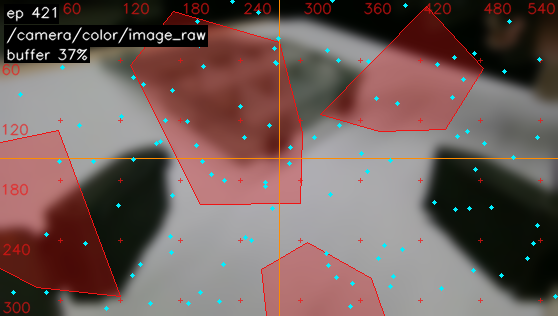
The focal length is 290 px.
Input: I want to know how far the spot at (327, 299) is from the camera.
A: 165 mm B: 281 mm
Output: A
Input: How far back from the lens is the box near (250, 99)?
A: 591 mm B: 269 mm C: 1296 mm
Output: B
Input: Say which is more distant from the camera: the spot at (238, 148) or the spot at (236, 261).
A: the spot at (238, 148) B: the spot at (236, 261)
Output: A
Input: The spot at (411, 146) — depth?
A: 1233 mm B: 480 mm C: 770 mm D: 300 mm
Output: D
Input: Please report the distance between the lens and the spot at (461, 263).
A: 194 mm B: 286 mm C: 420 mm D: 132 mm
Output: A
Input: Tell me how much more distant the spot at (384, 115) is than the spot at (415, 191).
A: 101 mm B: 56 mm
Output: A
